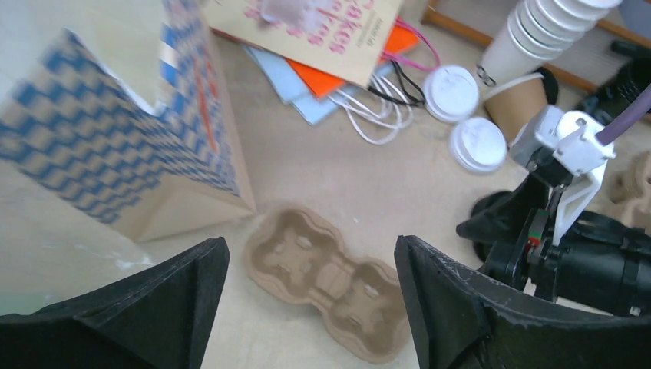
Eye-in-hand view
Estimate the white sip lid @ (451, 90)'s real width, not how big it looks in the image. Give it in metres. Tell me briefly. About 0.087 metres across.
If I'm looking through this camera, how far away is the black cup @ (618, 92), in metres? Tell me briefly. It's about 0.487 metres away.
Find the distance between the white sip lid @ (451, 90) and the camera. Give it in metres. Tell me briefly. About 0.507 metres.
